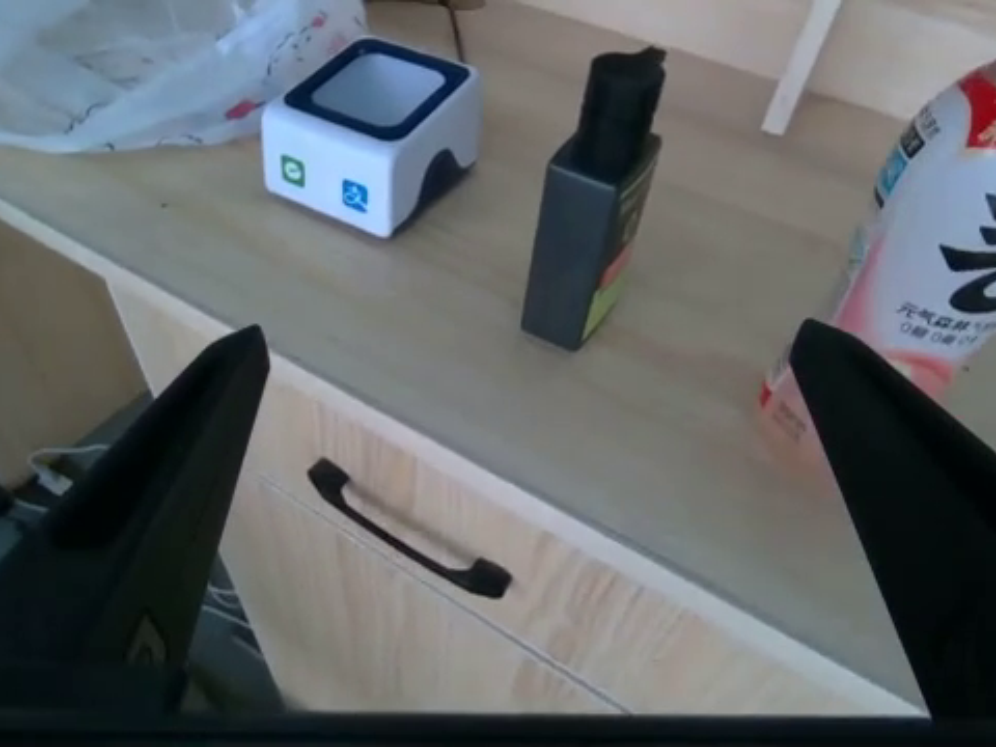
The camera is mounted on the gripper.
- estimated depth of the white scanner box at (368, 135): 37.7 centimeters
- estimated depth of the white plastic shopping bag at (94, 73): 50.6 centimeters
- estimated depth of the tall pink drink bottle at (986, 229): 20.4 centimeters
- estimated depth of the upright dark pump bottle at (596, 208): 28.7 centimeters
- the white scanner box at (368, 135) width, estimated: 13.0 centimeters
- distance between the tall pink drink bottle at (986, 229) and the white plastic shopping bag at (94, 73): 57.3 centimeters
